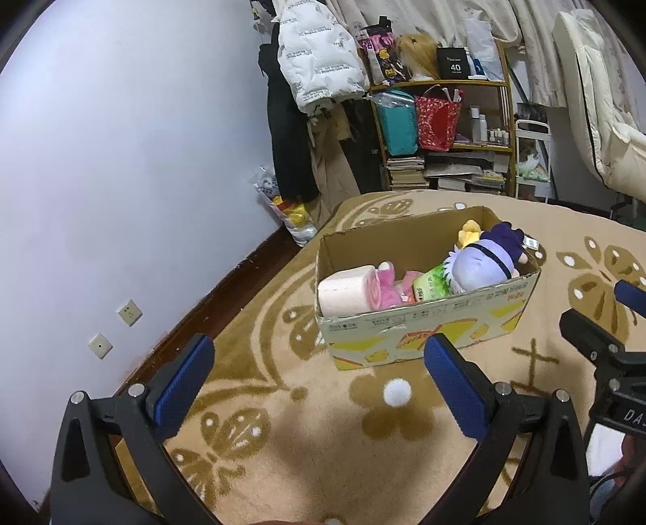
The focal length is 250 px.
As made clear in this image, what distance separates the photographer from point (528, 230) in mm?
380

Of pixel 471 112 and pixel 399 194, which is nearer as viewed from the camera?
pixel 399 194

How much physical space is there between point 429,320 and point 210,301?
1.11 m

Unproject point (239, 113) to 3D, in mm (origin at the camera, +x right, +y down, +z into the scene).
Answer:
(-416, -781, 1074)

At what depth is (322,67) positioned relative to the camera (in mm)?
726

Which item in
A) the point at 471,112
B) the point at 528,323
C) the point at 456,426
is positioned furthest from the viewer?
the point at 471,112

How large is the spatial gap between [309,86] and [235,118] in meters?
0.52

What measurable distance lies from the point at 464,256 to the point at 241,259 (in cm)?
119.1

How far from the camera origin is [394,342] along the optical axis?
24.3cm

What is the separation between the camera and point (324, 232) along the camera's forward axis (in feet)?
2.00

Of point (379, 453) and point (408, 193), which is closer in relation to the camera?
point (379, 453)

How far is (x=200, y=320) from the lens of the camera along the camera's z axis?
1.08 m

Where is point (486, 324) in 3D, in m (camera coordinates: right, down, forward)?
(0.187, 0.068, 0.228)

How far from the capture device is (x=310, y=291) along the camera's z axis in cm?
43.2

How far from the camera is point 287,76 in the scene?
754mm

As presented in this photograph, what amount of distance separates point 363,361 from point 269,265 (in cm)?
117.3

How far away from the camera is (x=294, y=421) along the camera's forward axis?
24.2cm
